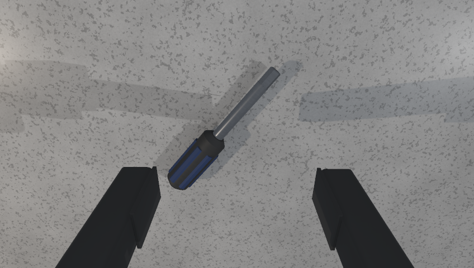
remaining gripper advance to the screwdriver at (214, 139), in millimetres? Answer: 47 mm
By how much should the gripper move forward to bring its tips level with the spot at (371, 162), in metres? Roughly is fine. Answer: 0.06 m
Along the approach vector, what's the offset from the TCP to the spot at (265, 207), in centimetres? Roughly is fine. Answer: 6 cm
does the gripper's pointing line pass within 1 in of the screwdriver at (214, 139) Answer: Yes
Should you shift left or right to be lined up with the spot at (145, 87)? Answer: Left
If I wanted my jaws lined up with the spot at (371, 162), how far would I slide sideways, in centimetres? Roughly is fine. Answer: Right by 9 cm
